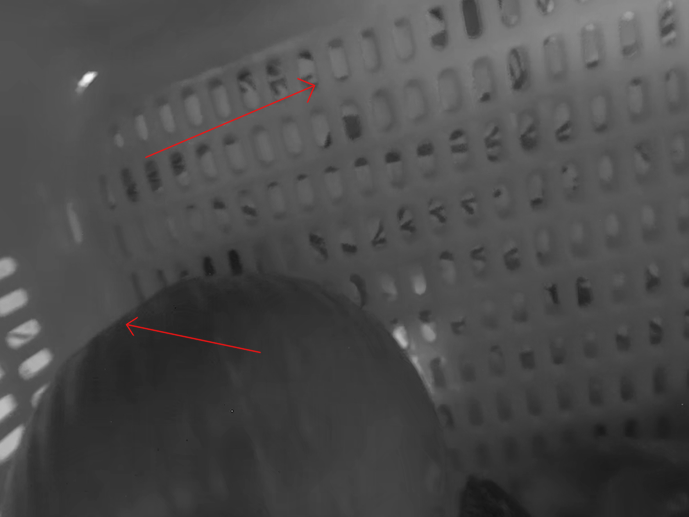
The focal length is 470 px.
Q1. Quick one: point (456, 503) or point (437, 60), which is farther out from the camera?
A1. Point (456, 503).

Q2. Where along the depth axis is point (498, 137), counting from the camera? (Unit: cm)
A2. Depth: 10.3 centimeters.

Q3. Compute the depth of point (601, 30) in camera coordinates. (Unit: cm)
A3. Point (601, 30) sits about 9.9 centimeters away.

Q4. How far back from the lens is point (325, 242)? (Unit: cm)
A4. Roughly 10.8 centimeters.

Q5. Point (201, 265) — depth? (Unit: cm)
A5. Around 10.8 centimeters.

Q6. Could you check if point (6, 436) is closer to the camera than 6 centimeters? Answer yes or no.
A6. No

